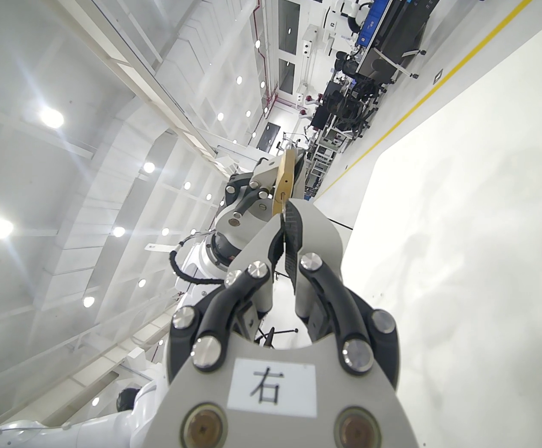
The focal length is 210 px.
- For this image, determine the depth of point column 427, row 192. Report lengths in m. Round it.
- 0.30 m
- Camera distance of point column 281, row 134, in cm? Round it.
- 592 cm
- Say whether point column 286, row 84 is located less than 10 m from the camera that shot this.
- yes
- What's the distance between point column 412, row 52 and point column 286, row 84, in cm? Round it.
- 414 cm
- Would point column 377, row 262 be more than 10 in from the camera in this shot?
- yes
